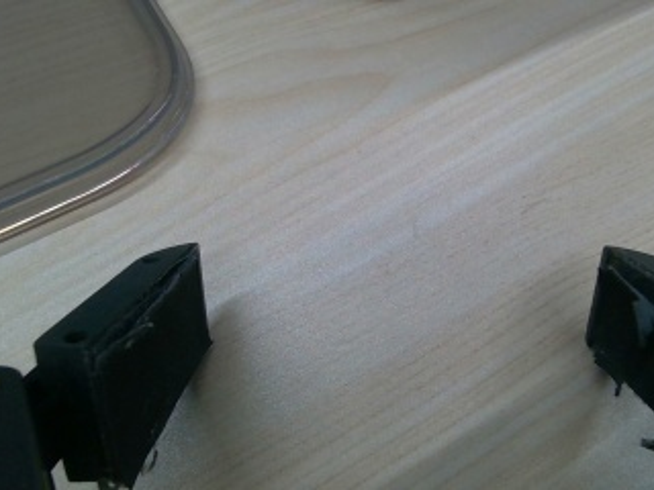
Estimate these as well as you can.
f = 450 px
Q: In this photo, does point x=360, y=235 lie less than 240 millimetres from the point the shot was taken from? Write 1 for yes and 0 for no.
A: 1
Q: what is distance of point x=203, y=309 to the camera
A: 91 millimetres.
Q: Point x=213, y=23 is how far from the camera?
A: 153 millimetres.
Q: Tell me if point x=366, y=194 is nearer to the camera than 90 millimetres. Write 1 for yes and 0 for no.
A: 0
